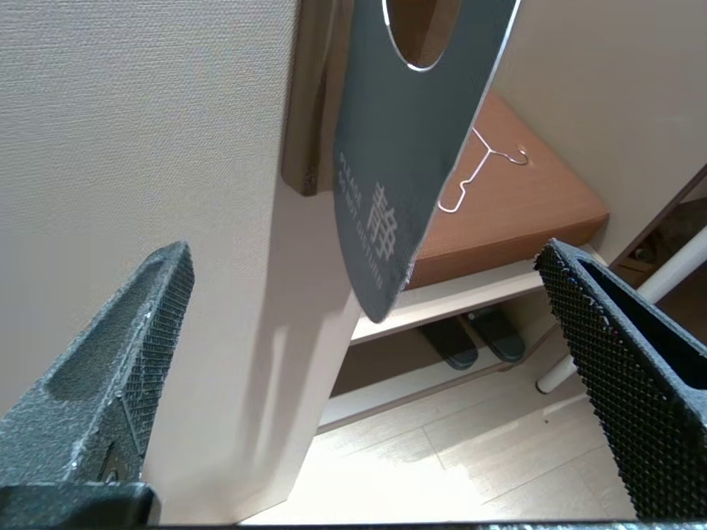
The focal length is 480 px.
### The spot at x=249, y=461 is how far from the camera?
approx. 25.0 inches

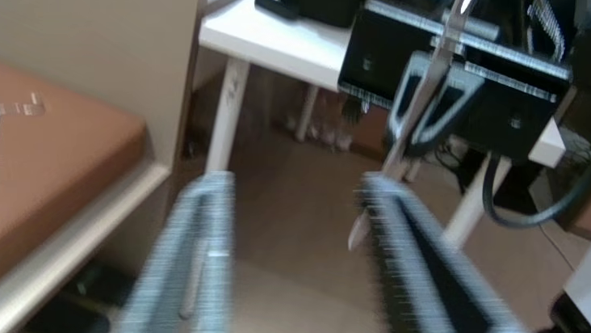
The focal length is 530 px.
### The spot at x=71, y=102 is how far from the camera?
approx. 37.4 inches

